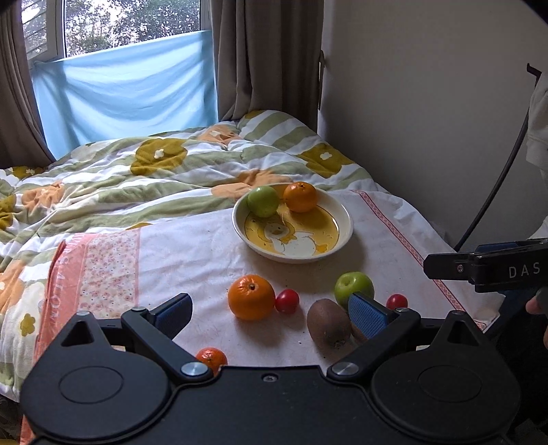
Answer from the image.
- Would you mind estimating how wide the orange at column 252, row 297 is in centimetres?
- roughly 5.6 cm
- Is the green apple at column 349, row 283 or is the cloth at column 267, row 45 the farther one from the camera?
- the cloth
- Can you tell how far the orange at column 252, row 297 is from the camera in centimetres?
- roughly 29.1 cm
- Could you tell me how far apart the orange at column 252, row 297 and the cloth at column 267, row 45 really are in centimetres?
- roughly 128.5 cm
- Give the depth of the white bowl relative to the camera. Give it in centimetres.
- roughly 46.5 cm
